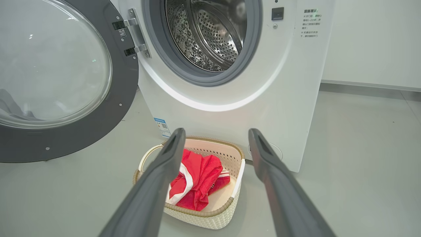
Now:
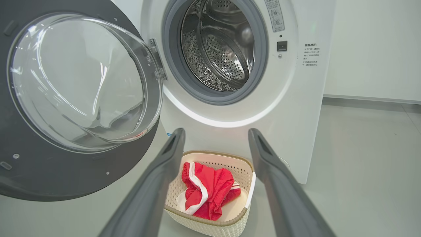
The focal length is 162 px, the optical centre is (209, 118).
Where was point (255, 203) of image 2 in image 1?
[244, 191]
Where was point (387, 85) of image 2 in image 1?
[388, 70]
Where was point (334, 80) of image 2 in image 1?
[334, 65]
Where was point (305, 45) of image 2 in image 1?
[304, 11]
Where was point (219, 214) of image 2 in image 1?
[206, 202]
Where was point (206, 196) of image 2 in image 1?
[191, 184]
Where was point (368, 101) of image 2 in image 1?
[367, 88]
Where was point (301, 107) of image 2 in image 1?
[297, 87]
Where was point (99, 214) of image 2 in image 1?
[81, 202]
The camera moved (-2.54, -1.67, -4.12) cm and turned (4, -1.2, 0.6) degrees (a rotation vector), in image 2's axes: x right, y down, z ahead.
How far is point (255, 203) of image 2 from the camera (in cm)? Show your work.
In image 1: (244, 191)
Lens distortion: small
Without the rotation = (244, 191) rotated by (-4, 1.2, -0.6) degrees = (250, 205)
Disparity in x = 250 − 255 = -5 px, too small to triangulate
Depth ≈ 48.0 cm
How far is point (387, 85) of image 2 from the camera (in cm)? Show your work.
In image 1: (388, 70)
Lens distortion: too large to triangulate
Depth ≈ 66.5 cm
